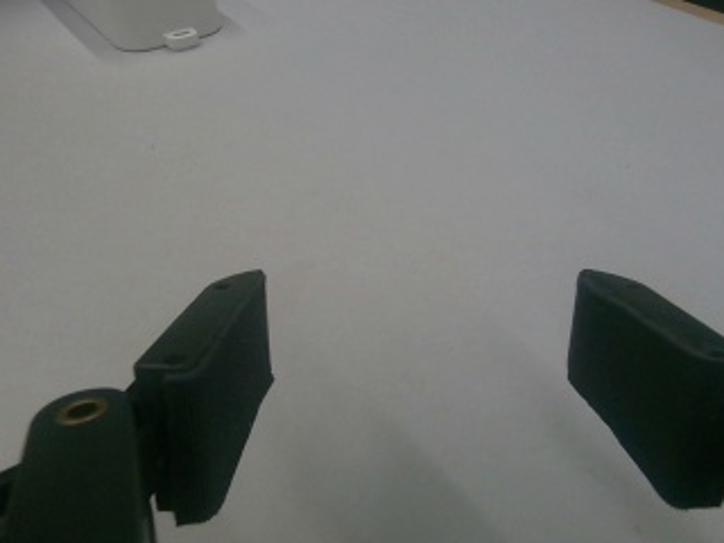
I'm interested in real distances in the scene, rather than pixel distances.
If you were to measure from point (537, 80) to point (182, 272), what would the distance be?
240mm

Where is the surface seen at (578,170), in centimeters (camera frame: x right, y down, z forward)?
(10.3, -4.8, 23.2)

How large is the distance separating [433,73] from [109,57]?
7.51 inches

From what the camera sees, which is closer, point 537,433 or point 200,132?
point 537,433

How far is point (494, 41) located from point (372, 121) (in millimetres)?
141

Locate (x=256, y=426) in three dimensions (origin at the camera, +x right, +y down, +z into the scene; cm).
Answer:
(-2.9, 4.3, 13.7)

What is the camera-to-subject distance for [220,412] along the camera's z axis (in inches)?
2.71

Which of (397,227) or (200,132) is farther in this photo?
(200,132)

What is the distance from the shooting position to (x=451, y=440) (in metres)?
0.137

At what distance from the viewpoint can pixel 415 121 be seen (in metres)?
0.256

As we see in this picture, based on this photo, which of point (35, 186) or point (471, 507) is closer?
point (471, 507)

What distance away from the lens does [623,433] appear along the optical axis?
8.6 cm

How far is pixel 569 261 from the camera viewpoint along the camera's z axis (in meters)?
0.189

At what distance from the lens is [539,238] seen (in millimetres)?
197

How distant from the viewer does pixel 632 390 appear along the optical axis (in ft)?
0.270

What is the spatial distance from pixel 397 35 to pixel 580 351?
29.4 cm

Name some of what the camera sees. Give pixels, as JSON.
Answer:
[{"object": "strip", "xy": [143, 21]}]

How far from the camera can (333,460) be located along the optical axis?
13.2 centimetres
